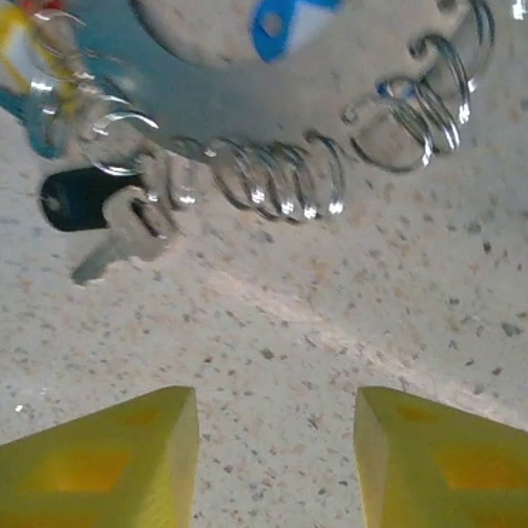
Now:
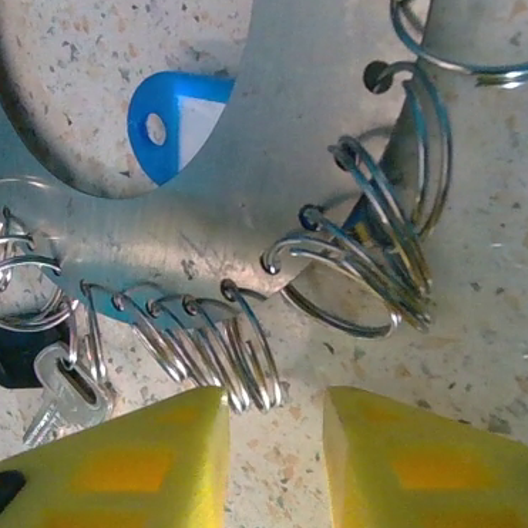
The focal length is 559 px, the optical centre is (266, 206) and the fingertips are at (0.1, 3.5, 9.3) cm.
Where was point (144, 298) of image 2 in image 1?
[235, 145]
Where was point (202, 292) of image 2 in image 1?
[288, 138]
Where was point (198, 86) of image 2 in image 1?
out of view
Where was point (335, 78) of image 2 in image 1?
[418, 0]
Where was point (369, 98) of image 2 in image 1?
[435, 16]
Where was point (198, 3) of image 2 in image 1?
out of view
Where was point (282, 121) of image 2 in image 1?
[376, 25]
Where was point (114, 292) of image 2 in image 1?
[207, 141]
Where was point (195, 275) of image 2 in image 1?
[285, 125]
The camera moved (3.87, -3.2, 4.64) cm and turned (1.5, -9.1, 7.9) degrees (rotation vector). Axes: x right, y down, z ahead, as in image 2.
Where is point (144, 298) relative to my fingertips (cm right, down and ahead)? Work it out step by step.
Same point in image 1: (235, 145)
Lens distortion: small
Without the rotation = (235, 145) rotated by (-1.5, 9.1, -7.9) degrees = (317, 158)
Parallax in x = 317 - 144 = 173 px
Pixels from centre = 317 - 266 = 51 px
Depth = (focal length × move right - pixels from centre × move ahead) / parallax = (559 × 3.87 - 51 × 4.64) / 173 = (2163.33 - 236.64) / 173 = 1926.69 / 173 = 11.1 cm
Right of the camera = (x - centre x) × depth / focal length = (144 - 266) × 11.1 / 559 = -2.4 cm
Down from the camera = (y - centre y) × depth / focal length = (298 - 206) × 11.1 / 559 = 1.8 cm
From the fingertips = (right, down, depth) - fingertips = (-2.4, 1.8, 11.1) - (0.1, 3.5, 9.3) = (-2.5, -1.7, 1.8) cm
Would the fingertips close on that exact spot? no
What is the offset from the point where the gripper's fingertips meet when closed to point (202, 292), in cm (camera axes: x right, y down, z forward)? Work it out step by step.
Same point in image 1: (288, 138)
Lens distortion: small
Without the rotation = (288, 138) rotated by (-1.5, 9.1, -7.9) degrees = (369, 143)
Parallax in x = 369 - 202 = 167 px
Pixels from centre = 369 - 266 = 103 px
Depth = (focal length × move right - pixels from centre × move ahead) / parallax = (559 × 3.87 - 103 × 4.64) / 167 = (2163.33 - 477.92) / 167 = 1685.41 / 167 = 10.1 cm
Right of the camera = (x - centre x) × depth / focal length = (202 - 266) × 10.1 / 559 = -1.2 cm
Down from the camera = (y - centre y) × depth / focal length = (292 - 206) × 10.1 / 559 = 1.6 cm
From the fingertips = (right, down, depth) - fingertips = (-1.2, 1.6, 10.1) - (0.1, 3.5, 9.3) = (-1.3, -1.9, 0.8) cm
Would the fingertips close on that exact spot? no
